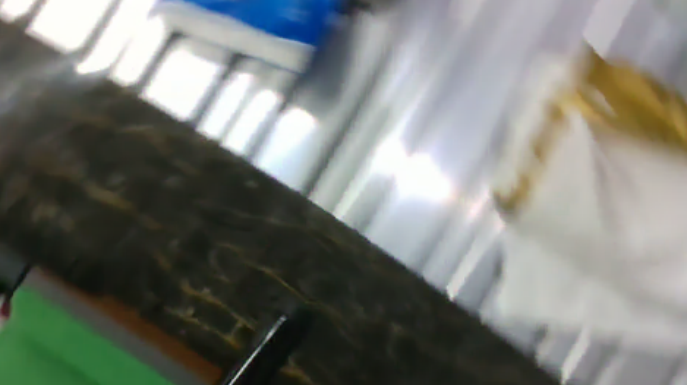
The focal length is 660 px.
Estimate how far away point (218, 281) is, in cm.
39.0
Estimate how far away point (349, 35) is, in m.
0.409
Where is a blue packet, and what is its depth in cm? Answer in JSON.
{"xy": [264, 12], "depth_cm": 36.3}
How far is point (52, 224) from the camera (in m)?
0.392
